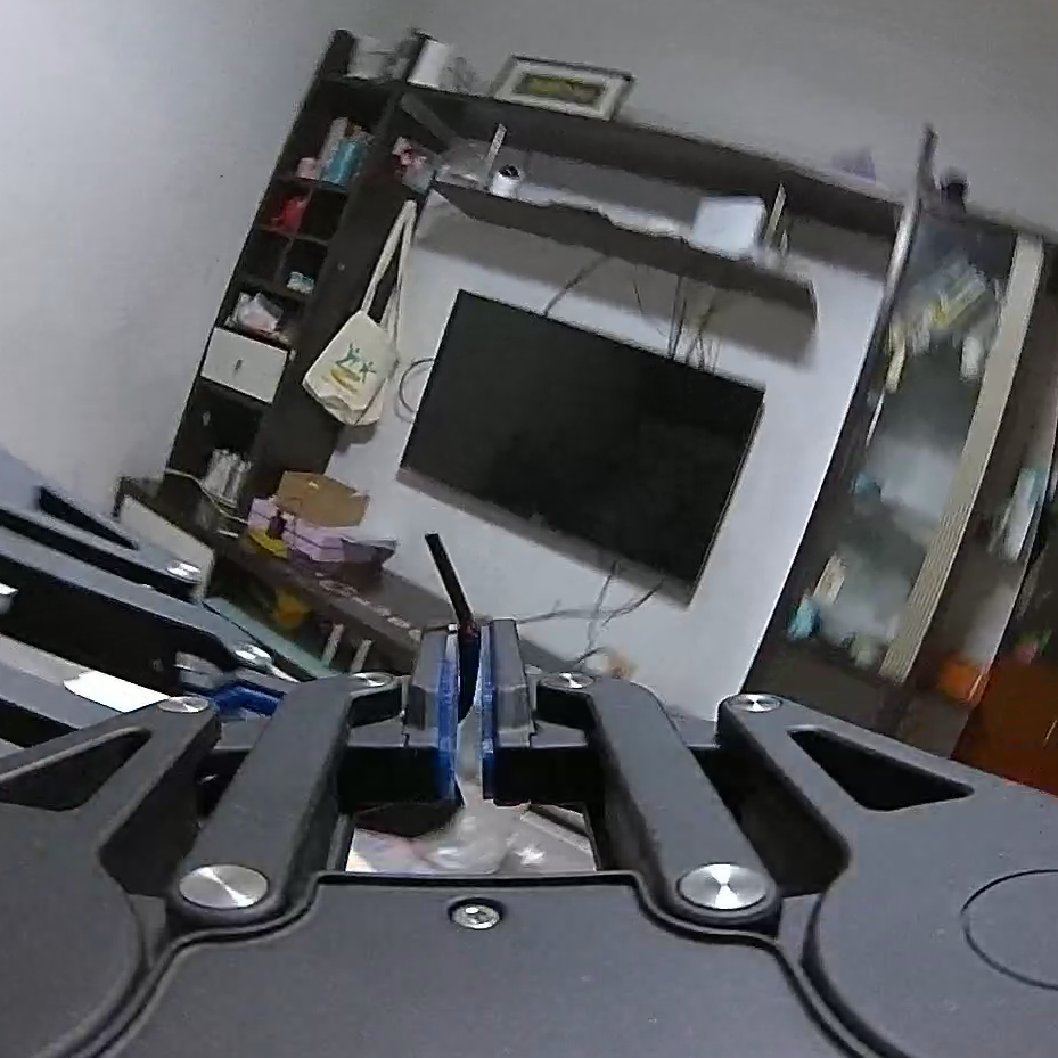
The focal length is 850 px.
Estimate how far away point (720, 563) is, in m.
2.39
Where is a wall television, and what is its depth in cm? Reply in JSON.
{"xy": [579, 444], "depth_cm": 258.4}
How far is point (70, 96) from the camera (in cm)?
202.9
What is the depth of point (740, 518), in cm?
237.8
